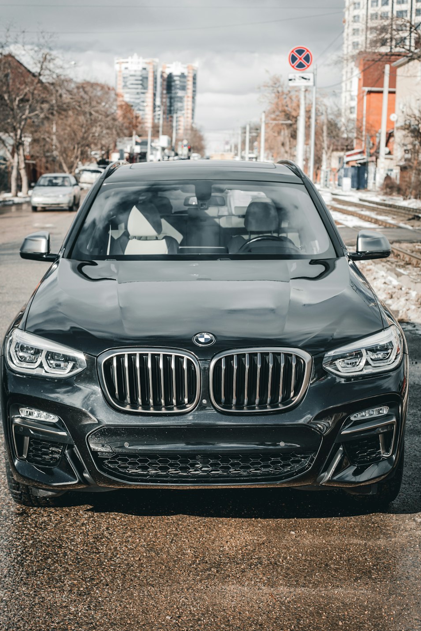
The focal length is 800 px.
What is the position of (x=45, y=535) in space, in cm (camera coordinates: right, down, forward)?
(-74, 98, 357)

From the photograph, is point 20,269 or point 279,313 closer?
point 279,313

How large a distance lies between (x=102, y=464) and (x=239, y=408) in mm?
620

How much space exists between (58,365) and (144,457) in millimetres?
529

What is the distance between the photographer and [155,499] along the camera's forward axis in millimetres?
3984

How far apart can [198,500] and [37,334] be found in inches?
47.5

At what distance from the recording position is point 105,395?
3.27m

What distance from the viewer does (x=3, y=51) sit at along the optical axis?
4420 centimetres

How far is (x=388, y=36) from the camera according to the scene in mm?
38743

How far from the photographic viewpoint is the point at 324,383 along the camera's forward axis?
328cm

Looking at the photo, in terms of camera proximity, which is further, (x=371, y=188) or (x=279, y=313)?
(x=371, y=188)

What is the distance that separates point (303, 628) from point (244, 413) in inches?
33.3

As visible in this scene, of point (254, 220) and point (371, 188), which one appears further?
point (371, 188)

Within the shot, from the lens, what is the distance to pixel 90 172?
5755 cm

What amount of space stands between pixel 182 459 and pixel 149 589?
52cm

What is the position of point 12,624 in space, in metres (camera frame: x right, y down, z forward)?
(-0.70, 1.09, 2.81)

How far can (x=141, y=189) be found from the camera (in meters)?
5.00

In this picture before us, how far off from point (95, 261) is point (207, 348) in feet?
4.27

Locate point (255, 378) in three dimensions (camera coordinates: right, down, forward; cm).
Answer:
(18, 26, 326)

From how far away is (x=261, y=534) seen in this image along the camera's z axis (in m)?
3.62

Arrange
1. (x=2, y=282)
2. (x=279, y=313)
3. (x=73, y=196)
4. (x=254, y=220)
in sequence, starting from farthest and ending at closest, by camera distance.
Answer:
1. (x=73, y=196)
2. (x=2, y=282)
3. (x=254, y=220)
4. (x=279, y=313)

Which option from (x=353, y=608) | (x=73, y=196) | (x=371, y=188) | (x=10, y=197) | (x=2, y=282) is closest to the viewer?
(x=353, y=608)

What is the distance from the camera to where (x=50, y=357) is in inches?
133
